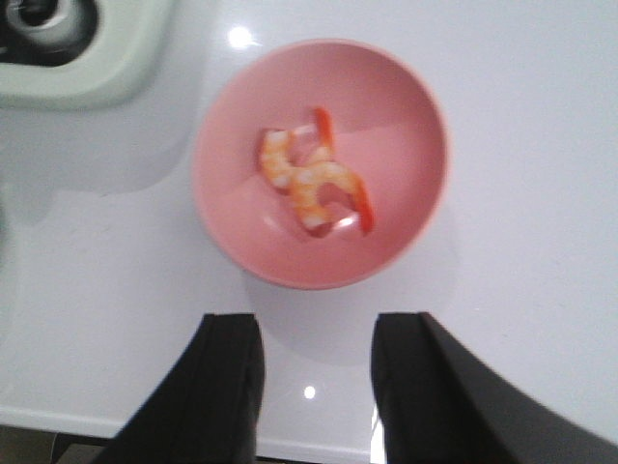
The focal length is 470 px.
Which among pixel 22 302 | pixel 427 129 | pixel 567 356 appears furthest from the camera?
pixel 22 302

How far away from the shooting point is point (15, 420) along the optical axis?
0.298 metres

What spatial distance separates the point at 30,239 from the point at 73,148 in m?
0.067

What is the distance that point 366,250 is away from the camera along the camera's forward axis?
274 mm

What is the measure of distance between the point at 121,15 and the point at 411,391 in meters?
0.273

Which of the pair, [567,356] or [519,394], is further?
[567,356]

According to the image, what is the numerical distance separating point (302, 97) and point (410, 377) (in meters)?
0.229

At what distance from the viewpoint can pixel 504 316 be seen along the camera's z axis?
0.954 feet

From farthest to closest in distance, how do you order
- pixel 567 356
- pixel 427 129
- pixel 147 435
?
pixel 567 356 → pixel 427 129 → pixel 147 435

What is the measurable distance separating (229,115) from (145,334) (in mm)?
147

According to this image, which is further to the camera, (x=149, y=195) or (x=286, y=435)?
(x=149, y=195)

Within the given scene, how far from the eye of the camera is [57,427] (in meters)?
0.296

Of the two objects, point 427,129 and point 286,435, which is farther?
point 286,435

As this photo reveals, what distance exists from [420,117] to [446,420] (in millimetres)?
212

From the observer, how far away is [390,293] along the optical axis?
0.298 metres

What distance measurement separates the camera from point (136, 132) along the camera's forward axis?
1.075 ft

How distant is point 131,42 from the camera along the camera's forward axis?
0.274 m

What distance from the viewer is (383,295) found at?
0.298 m

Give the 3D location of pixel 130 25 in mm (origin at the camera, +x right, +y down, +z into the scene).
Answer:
(-101, -112, 276)

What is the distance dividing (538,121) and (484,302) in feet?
0.404

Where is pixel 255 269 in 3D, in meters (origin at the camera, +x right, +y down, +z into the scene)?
(-0.026, 0.025, 0.245)

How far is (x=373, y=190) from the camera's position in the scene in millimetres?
292

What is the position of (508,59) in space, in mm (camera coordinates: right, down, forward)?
(136, -108, 321)
